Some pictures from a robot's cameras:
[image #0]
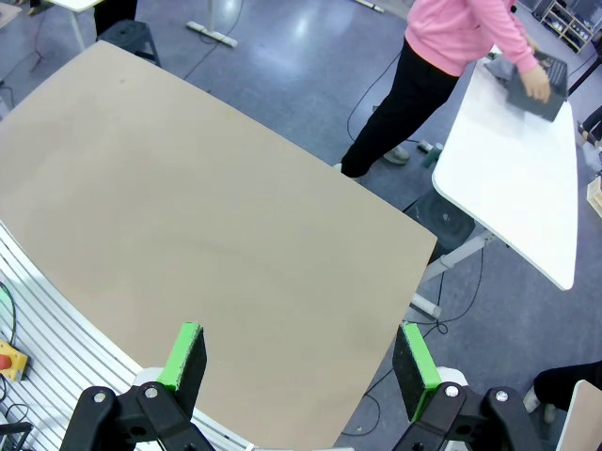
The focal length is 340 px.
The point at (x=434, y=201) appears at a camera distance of 55.3 inches.
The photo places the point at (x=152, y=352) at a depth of 22.3 inches.
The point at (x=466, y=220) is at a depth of 55.1 inches.
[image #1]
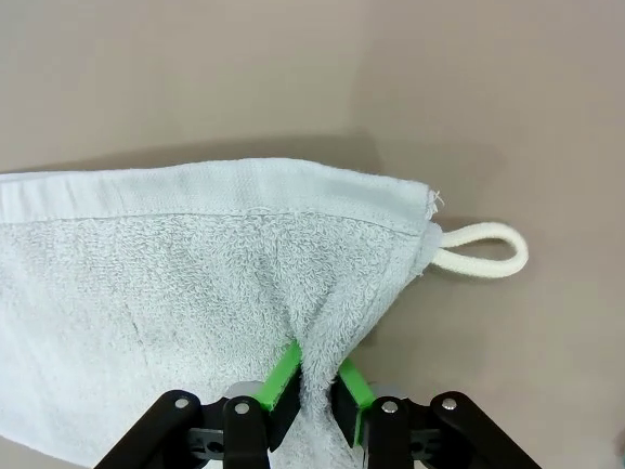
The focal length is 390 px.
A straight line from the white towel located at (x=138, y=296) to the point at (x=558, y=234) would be 6.4 inches long.
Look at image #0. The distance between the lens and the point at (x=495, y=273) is 72.2 inches.
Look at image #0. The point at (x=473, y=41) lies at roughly 36.2 inches from the camera.
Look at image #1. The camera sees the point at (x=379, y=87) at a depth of 4.7 inches.
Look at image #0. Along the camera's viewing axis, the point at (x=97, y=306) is 22.6 inches out.
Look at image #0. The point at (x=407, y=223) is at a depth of 30.9 inches.
